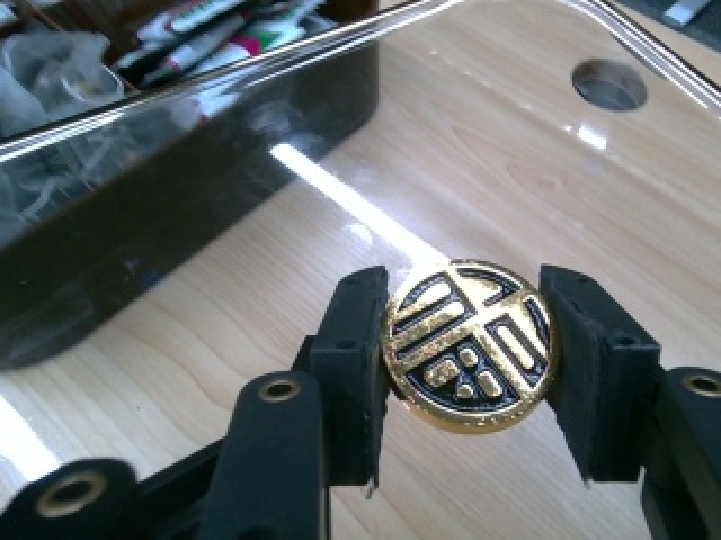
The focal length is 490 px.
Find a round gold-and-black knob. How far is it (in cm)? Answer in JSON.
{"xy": [465, 343], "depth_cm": 8.8}
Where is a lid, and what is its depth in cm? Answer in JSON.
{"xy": [668, 203], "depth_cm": 26.6}
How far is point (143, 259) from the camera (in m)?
0.206
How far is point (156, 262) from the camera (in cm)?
21.3
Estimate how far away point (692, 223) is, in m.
0.260
